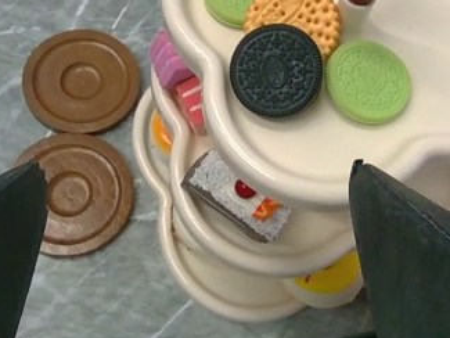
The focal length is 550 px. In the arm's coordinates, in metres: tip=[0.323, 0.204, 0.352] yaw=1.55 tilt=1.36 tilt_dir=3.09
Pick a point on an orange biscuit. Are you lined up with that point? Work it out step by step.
Orange biscuit: pixel (299, 3)
Spot straight below the gripper: (160, 318)
Offset right in the image ~ 0.055 m
Offset up in the image ~ 0.118 m
Image right, in the arm's axes = (cos(yaw), sin(yaw)) = (cos(1.55), sin(1.55)) = (0.021, 1.000)
Image up, in the arm's axes = (-sin(yaw), cos(yaw)) = (-1.000, 0.021)
Move = offset right * image right + offset up * image up = 0.055 * (0.021, 1.000) + 0.118 * (-1.000, 0.021) = (-0.117, 0.057) m
New position = tip + move = (0.323, 0.204) + (-0.117, 0.057) = (0.206, 0.261) m
Distance to move = sqrt((-0.117)**2 + 0.057**2) = 0.130 m
Lined up (within 0.02 m)? 0.130 >= 0.02, so no
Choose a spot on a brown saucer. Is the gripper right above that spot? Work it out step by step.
Brown saucer: pixel (82, 82)
Spot straight below the gripper: (160, 318)
Offset right in the image ~ -0.085 m
Offset up in the image ~ 0.206 m
Image right, in the arm's axes = (cos(yaw), sin(yaw)) = (cos(1.55), sin(1.55)) = (0.021, 1.000)
Image up, in the arm's axes = (-sin(yaw), cos(yaw)) = (-1.000, 0.021)
Move = offset right * image right + offset up * image up = -0.085 * (0.021, 1.000) + 0.206 * (-1.000, 0.021) = (-0.208, -0.081) m
New position = tip + move = (0.323, 0.204) + (-0.208, -0.081) = (0.115, 0.123) m
Distance to move = sqrt((-0.208)**2 + (-0.081)**2) = 0.223 m
Lined up (within 0.02 m)? 0.223 >= 0.02, so no
